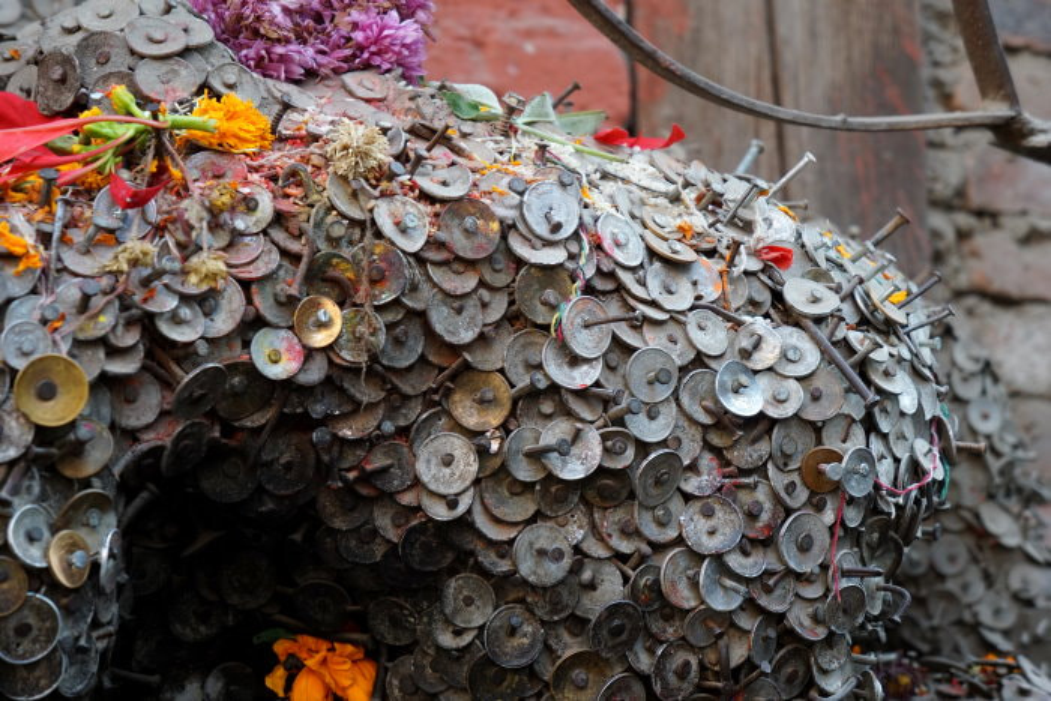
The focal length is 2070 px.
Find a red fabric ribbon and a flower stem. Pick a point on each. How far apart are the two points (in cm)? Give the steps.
Red fabric ribbon: at (638, 141), depth: about 90.5 cm
Flower stem: at (571, 144), depth: about 84.4 cm
Difference across the image: about 3.2 cm
Depth difference = 90.5 - 84.4 = 6.1 cm
Distance = sqrt(difference across the image^2 + depth difference^2) = sqrt(3.2^2 + 6.1^2) = 6.9 cm
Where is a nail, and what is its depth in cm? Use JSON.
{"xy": [838, 362], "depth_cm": 80.9}
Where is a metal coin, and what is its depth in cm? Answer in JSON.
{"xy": [50, 391], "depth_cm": 69.3}
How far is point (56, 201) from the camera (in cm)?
72.9
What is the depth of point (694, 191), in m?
0.854
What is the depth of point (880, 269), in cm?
86.8
